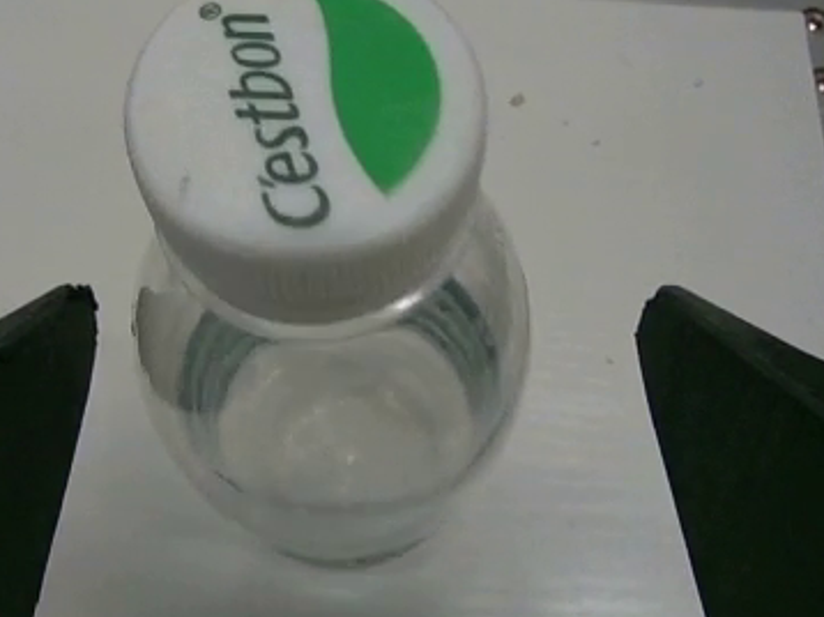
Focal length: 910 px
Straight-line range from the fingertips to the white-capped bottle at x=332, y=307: 6.9 centimeters.
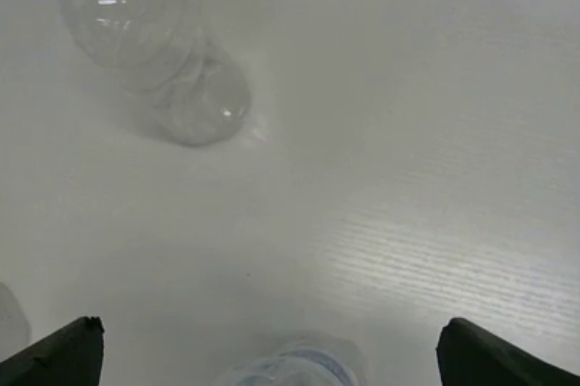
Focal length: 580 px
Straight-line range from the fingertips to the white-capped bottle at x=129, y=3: 17.4 centimeters.
